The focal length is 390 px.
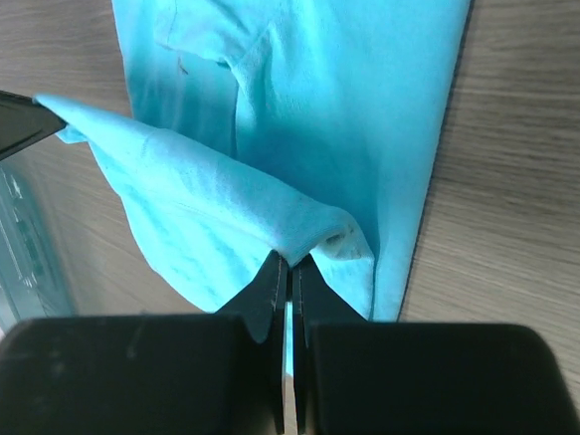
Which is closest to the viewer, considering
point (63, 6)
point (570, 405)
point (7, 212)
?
point (570, 405)

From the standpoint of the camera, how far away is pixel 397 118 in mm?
147

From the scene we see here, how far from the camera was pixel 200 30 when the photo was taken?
185 mm

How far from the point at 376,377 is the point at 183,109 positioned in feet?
0.750

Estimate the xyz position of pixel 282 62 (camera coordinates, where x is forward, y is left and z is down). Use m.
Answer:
(0.167, 0.003, -0.067)

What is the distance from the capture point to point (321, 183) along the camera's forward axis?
181 mm

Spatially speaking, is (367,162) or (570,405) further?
(367,162)

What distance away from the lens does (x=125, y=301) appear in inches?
17.82

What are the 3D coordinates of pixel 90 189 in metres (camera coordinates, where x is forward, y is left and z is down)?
(0.401, 0.205, -0.029)

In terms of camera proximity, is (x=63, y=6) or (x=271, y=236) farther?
(x=63, y=6)

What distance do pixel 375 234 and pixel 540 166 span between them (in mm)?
69

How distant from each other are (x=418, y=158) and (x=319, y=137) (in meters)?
0.045

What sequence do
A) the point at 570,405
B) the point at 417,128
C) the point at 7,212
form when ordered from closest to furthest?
the point at 570,405 → the point at 417,128 → the point at 7,212

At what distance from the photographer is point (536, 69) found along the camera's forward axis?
12.0 centimetres

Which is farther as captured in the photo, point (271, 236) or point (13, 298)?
point (13, 298)

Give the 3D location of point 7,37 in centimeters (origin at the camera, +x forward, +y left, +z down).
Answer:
(39.7, 28.7, -18.3)

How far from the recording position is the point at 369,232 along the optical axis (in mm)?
174

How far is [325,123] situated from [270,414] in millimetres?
125

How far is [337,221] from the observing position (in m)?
0.149

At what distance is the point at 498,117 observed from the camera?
13.2 centimetres

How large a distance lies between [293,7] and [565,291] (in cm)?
15.0

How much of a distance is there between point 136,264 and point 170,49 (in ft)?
0.803

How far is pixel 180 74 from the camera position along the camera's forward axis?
0.226m
